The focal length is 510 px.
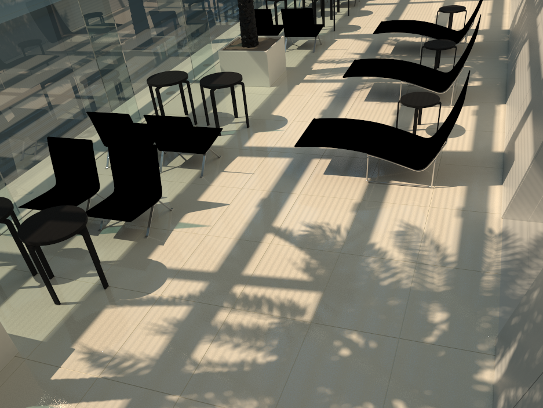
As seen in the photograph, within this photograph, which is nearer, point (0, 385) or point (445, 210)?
point (0, 385)

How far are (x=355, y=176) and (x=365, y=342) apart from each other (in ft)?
10.1

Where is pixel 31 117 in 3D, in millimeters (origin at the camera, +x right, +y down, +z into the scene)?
(-3163, -1105, 6988)

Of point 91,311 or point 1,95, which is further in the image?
point 1,95

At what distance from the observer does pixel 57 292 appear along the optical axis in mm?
5417

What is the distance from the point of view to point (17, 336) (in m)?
4.86

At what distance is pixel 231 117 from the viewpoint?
9.20 metres

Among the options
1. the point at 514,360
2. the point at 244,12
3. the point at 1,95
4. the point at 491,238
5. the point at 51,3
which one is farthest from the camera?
the point at 244,12

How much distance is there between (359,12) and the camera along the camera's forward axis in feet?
48.0

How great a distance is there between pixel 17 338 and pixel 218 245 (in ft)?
7.63

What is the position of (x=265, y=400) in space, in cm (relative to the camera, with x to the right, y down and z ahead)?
(-5, 159, 392)

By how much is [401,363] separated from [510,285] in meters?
1.52

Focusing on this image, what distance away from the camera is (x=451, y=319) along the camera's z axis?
14.9ft

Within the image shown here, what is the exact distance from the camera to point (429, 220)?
234 inches

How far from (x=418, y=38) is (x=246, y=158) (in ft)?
21.1

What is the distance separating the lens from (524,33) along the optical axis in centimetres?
936

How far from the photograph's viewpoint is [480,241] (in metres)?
5.50

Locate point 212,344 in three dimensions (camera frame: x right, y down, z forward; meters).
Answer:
(-0.55, 1.28, 4.53)

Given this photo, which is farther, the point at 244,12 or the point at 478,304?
the point at 244,12

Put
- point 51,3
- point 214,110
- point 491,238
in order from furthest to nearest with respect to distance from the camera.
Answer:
point 214,110 > point 51,3 > point 491,238

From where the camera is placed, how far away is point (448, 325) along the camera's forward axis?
4471 millimetres

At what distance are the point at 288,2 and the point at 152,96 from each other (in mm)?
7746

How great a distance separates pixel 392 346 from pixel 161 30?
7.58 metres
